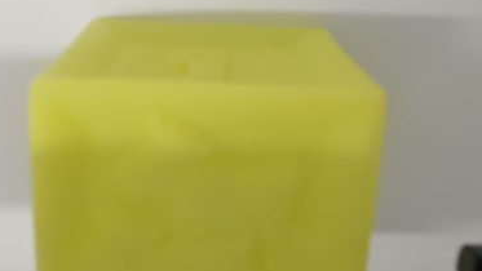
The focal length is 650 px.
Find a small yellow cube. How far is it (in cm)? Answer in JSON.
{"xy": [207, 154], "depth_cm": 10.1}
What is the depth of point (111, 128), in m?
0.100
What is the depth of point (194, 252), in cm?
10.5
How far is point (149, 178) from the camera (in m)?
0.103
